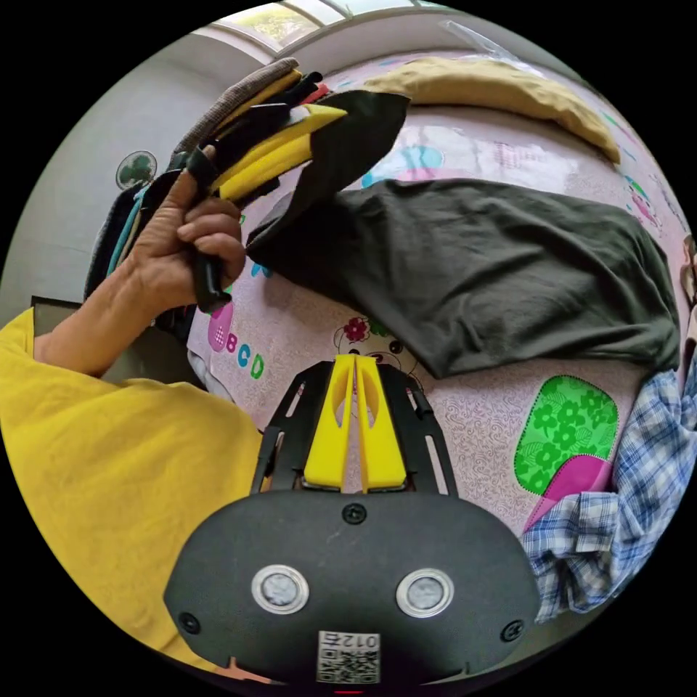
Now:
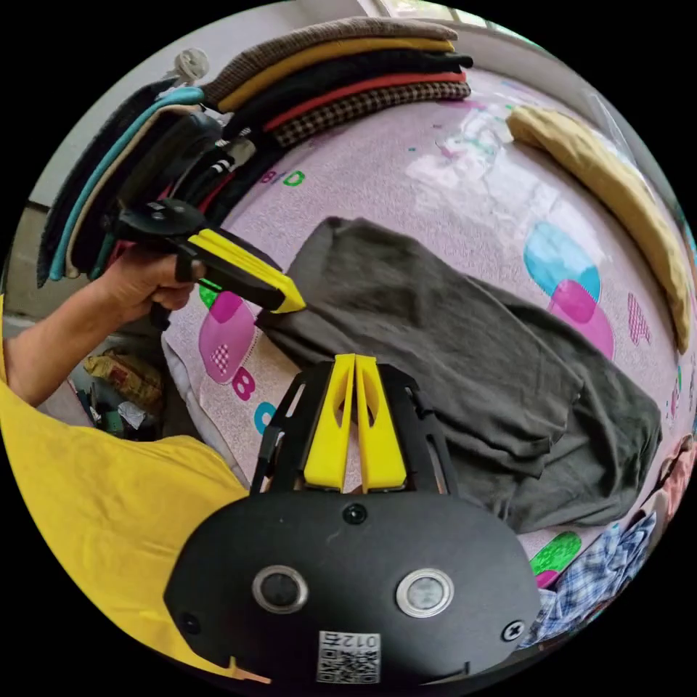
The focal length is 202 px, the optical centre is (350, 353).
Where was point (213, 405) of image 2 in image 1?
[218, 368]
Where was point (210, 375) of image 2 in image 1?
[215, 349]
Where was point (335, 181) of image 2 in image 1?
[261, 212]
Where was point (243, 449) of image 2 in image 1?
[234, 385]
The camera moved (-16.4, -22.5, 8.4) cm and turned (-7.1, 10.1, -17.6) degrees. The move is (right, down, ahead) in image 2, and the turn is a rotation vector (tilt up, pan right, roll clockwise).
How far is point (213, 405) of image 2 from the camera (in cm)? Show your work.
Match in image 1: (218, 368)
Lens distortion: too large to triangulate
Depth by eye ≈ 31.0 cm
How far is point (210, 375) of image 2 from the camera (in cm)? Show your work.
Match in image 1: (215, 349)
Lens distortion: too large to triangulate
Depth by eye ≈ 31.6 cm
